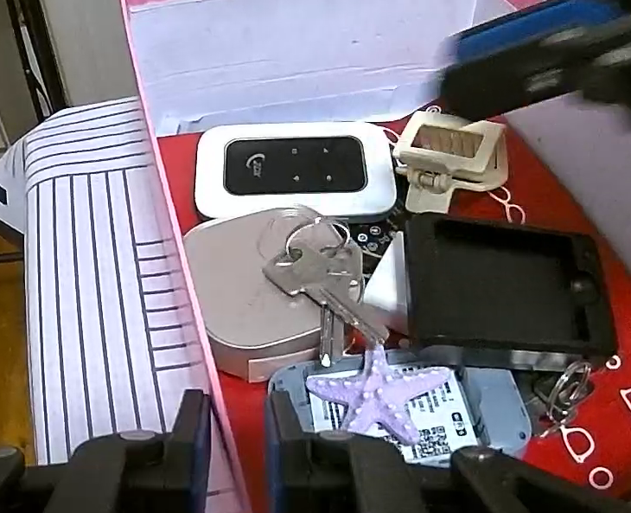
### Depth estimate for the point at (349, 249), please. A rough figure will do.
roughly 0.28 m

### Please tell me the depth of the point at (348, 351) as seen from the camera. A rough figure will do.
roughly 0.26 m

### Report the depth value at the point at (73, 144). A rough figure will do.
roughly 0.37 m

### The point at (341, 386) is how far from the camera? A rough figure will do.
roughly 0.24 m

